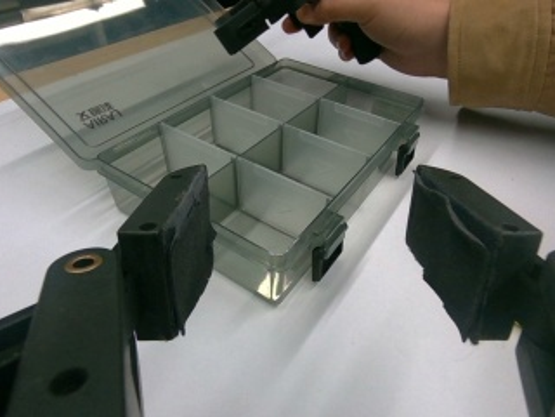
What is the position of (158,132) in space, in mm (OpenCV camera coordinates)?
(-77, -49, 245)

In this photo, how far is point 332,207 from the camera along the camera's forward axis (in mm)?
189

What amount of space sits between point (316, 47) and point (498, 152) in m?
0.26

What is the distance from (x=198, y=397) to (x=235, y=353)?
0.02 meters

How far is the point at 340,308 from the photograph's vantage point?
0.636 feet

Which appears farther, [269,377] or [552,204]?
[552,204]

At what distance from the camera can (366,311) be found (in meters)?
0.19

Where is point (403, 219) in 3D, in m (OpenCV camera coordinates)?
(0.082, 0.007, 0.245)

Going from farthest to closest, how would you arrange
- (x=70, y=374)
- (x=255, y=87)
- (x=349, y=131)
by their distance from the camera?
(x=255, y=87) → (x=349, y=131) → (x=70, y=374)

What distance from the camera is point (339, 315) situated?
7.52 inches

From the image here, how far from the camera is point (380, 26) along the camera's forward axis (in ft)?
0.99

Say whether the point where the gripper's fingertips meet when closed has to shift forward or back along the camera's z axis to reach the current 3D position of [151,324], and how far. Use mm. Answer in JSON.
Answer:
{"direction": "back", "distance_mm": 27}

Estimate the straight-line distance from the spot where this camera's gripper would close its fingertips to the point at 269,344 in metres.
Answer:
0.10

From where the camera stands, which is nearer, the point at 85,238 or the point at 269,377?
the point at 269,377

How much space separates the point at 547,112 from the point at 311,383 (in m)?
0.30

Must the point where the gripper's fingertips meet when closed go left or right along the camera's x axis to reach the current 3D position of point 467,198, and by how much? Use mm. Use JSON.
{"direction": "right", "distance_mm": 37}

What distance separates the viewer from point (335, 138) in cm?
29.0

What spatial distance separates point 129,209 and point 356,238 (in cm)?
13.9

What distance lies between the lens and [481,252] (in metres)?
0.08

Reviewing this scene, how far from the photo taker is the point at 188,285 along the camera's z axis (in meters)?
0.09

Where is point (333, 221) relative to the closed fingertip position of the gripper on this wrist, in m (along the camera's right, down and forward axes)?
(0.022, 0.011, 0.084)

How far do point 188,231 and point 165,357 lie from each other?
109 mm

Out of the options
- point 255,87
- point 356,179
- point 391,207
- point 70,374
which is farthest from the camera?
point 255,87

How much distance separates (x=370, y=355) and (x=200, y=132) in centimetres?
19.3

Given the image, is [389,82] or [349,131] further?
[389,82]

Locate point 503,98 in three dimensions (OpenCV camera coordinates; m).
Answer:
(0.189, -0.092, 0.309)

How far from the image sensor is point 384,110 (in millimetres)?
303
